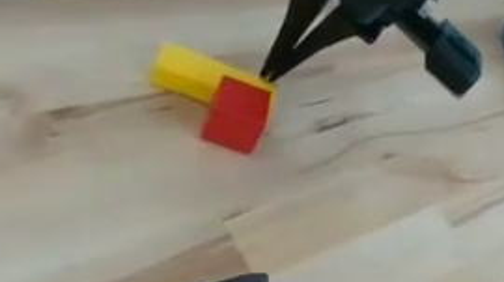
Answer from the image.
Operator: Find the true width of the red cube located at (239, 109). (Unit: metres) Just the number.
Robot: 0.034
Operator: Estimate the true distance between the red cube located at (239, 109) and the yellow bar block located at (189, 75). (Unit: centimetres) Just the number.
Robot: 4.2
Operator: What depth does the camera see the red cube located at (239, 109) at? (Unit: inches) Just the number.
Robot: 13.6
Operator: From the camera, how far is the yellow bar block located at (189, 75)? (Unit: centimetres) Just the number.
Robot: 36.1
